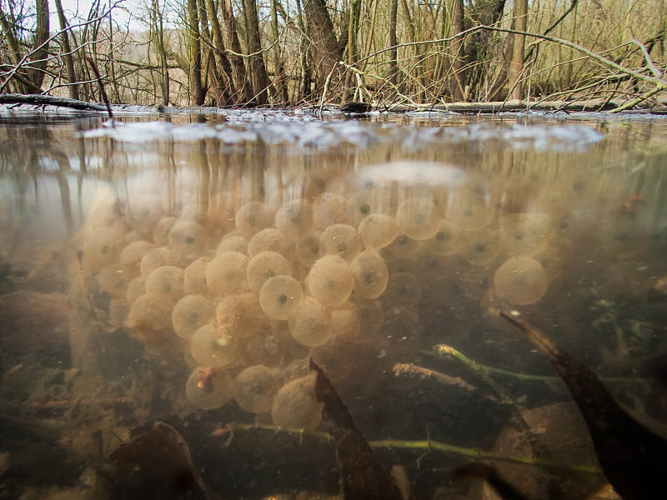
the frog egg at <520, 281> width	10 mm
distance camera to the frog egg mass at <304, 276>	100 mm
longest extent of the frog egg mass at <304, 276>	92 mm
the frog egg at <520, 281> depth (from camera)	105 mm
